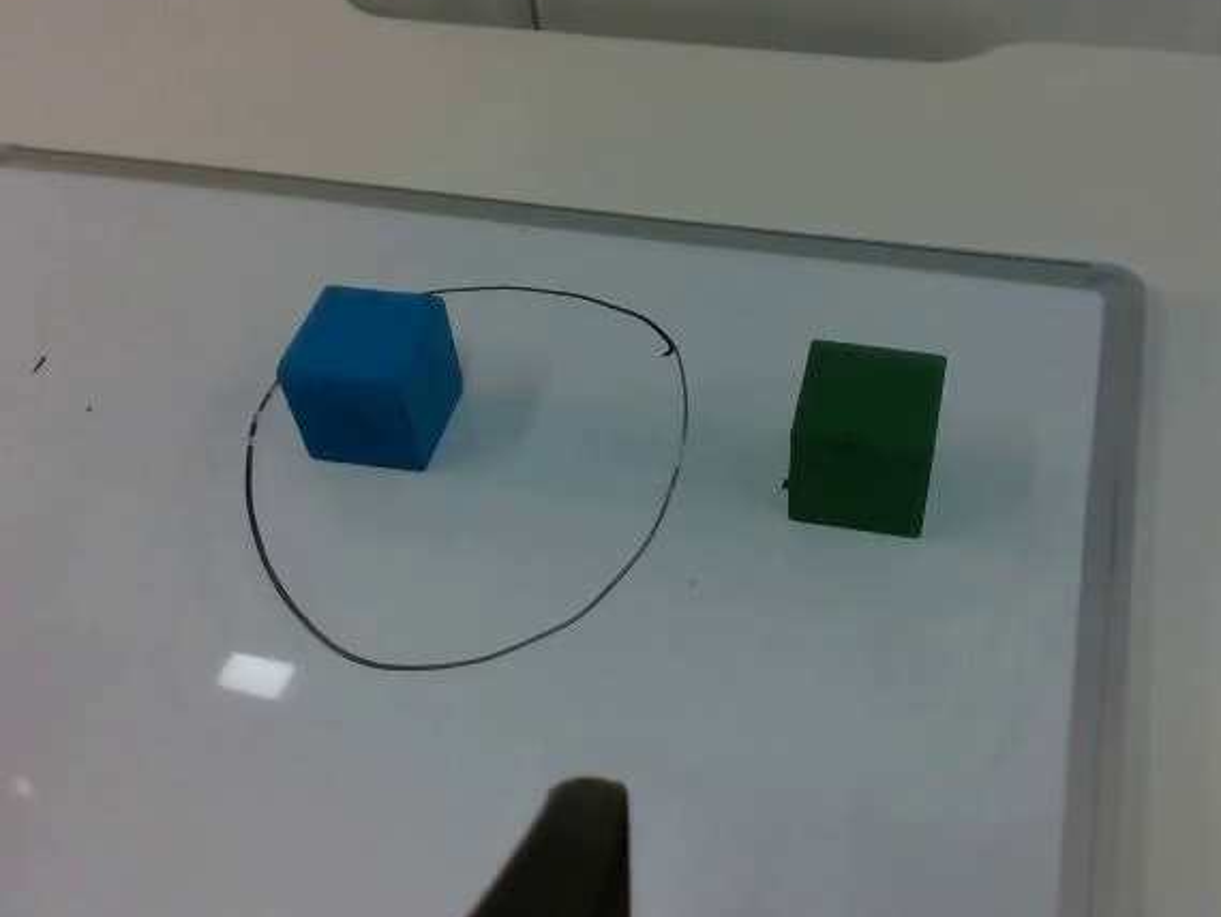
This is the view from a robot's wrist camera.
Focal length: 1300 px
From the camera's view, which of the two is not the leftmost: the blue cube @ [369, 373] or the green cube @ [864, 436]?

the green cube

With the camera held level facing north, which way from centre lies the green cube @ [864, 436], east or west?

east

